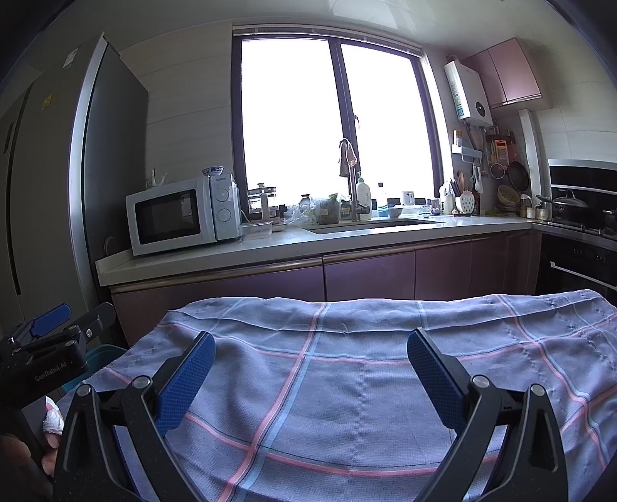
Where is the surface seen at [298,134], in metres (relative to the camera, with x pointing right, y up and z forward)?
(-0.069, 0.781, 1.240)

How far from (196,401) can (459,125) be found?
6.706 ft

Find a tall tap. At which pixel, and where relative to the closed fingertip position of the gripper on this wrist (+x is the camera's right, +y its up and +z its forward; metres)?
(353, 193), offset (0.221, 0.420, 1.045)

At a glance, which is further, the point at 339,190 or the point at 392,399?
the point at 339,190

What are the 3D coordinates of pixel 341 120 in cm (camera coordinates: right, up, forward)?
(19.0, 91.5, 126.6)

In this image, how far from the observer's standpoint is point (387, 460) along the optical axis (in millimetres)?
134

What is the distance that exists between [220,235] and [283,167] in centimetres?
66.0

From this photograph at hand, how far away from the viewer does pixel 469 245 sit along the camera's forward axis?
0.842 metres

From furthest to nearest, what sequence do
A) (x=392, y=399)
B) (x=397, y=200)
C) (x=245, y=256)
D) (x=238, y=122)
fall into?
(x=397, y=200)
(x=238, y=122)
(x=245, y=256)
(x=392, y=399)

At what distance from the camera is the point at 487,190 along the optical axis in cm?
140.3

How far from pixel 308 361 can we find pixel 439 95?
6.325ft

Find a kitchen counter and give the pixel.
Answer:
[270, 247]

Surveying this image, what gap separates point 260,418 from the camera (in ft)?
0.626

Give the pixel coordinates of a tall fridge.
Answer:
[42, 185]

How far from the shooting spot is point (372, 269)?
29.27 inches

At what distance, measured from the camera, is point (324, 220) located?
1166 mm

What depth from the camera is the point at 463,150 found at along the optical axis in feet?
4.066

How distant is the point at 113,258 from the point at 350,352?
2.755 feet

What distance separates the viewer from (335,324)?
0.353m

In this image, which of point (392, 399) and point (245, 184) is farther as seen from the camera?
point (245, 184)
